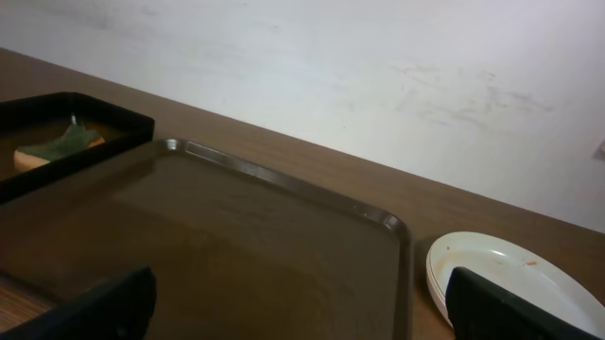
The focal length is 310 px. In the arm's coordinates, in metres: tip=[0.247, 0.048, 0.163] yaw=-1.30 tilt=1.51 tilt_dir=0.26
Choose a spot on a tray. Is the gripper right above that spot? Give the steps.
Tray: pixel (278, 259)
Spot straight below the gripper: below the image
Error right in the image ≈ 0.009 m
Error up in the image ≈ 0.187 m
Image right, in the arm's axes = (cos(yaw), sin(yaw)) = (cos(-1.30), sin(-1.30)) = (0.267, -0.964)
Image up, in the arm's axes = (-sin(yaw), cos(yaw)) = (0.964, 0.267)
Move = error right × image right + error up × image up = 0.009 × (0.267, -0.964) + 0.187 × (0.964, 0.267) = (0.183, 0.041) m
New position = tip + move = (0.247, 0.048) + (0.183, 0.041) = (0.430, 0.089) m
Distance to move = √(0.183² + 0.041²) = 0.188 m
Lined up (within 0.02 m)? 0.188 ≥ 0.02, so no
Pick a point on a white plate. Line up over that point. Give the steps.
White plate: pixel (496, 259)
Spot straight below the gripper: below the image
Error right in the image ≈ 0.295 m
Error up in the image ≈ 0.234 m
Image right, in the arm's axes = (cos(yaw), sin(yaw)) = (cos(-1.30), sin(-1.30)) = (0.267, -0.964)
Image up, in the arm's axes = (-sin(yaw), cos(yaw)) = (0.964, 0.267)
Move = error right × image right + error up × image up = 0.295 × (0.267, -0.964) + 0.234 × (0.964, 0.267) = (0.304, -0.222) m
New position = tip + move = (0.247, 0.048) + (0.304, -0.222) = (0.551, -0.174) m
Distance to move = √(0.304² + (-0.222)²) = 0.376 m
Lined up before moving (within 0.02 m)? 0.376 ≥ 0.02, so no
